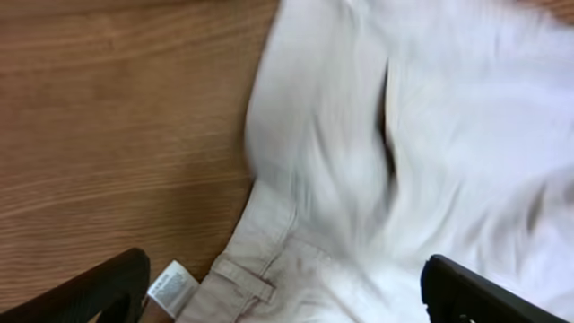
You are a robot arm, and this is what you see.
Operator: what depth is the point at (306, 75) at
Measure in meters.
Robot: 0.265 meters
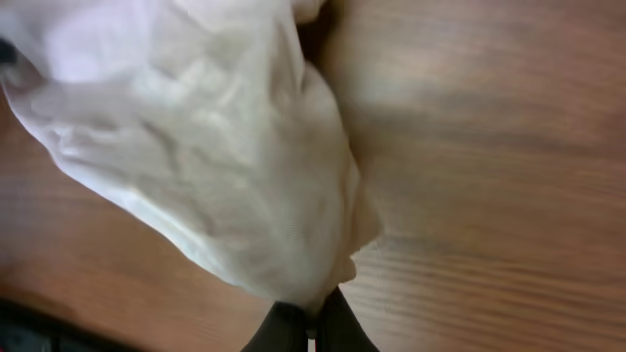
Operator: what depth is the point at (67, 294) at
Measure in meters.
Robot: 0.345 meters
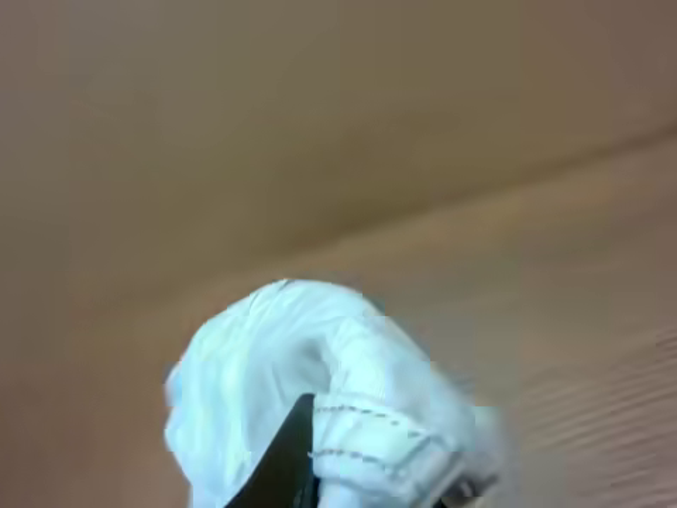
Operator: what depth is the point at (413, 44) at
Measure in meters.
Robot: 0.441 meters
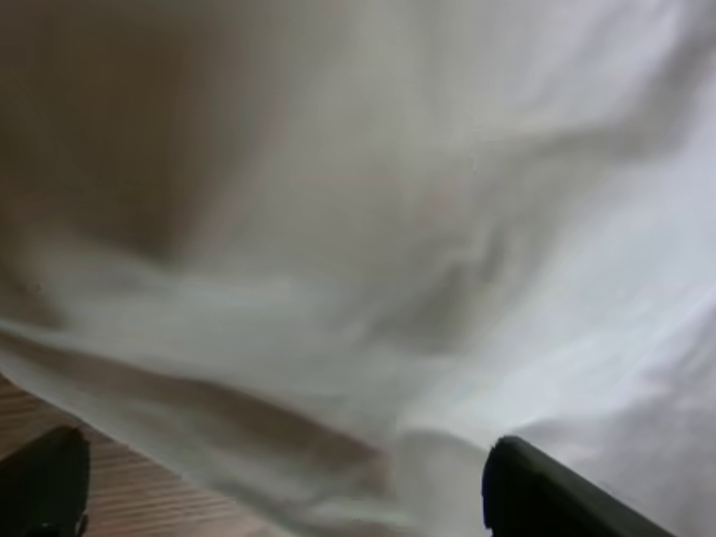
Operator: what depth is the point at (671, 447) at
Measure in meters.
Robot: 0.214 meters
